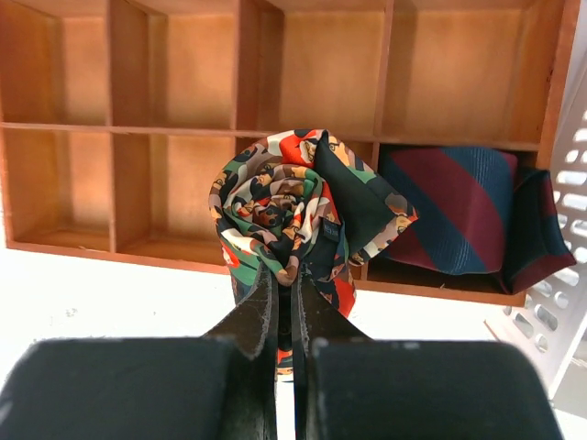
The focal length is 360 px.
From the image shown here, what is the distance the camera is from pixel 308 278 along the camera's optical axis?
123mm

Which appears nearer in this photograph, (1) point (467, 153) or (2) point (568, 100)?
(1) point (467, 153)

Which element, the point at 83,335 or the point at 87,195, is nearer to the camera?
the point at 87,195

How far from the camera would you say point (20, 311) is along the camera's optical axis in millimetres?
329

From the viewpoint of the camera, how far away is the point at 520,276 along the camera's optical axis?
0.184 m

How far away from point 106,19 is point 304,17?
124 millimetres

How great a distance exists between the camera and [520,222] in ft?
0.592

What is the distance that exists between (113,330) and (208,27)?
26.1cm

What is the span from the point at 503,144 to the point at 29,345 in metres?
0.419

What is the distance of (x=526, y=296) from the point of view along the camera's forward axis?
20.4cm

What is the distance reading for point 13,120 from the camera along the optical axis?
0.248 metres

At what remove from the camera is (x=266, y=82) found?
0.814 ft

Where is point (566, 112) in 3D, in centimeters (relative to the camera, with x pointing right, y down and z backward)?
(17.0, -6.7, -21.9)

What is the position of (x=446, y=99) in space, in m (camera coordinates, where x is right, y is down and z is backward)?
(0.100, -0.079, -0.230)

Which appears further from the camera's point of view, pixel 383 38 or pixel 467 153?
pixel 383 38

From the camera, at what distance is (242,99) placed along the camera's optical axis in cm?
21.9

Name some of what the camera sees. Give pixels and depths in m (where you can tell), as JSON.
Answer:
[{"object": "rolled speckled tie", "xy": [293, 197]}, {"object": "wooden tray", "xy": [110, 249], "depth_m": 0.249}]

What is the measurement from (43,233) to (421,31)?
1.019 ft
